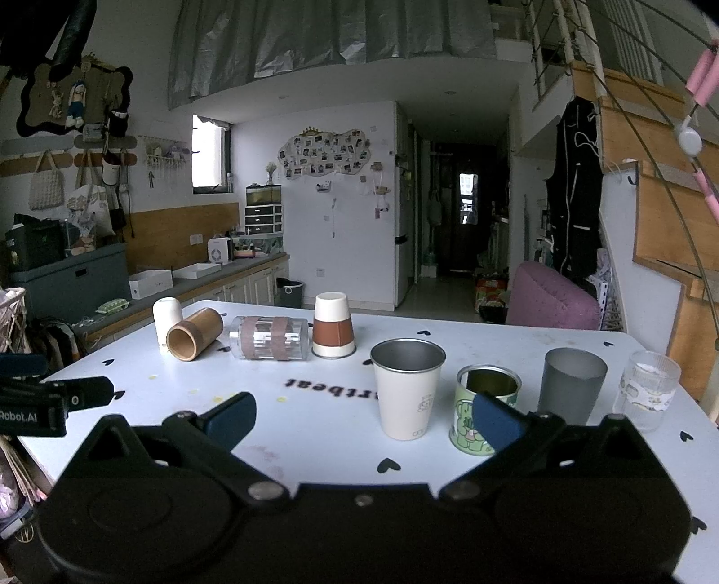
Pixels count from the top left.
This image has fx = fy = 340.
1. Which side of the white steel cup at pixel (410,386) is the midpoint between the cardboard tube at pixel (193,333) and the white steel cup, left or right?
left
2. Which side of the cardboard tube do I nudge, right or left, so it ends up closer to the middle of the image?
left
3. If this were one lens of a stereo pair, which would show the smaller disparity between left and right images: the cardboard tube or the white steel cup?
the cardboard tube
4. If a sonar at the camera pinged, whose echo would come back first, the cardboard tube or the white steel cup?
the white steel cup
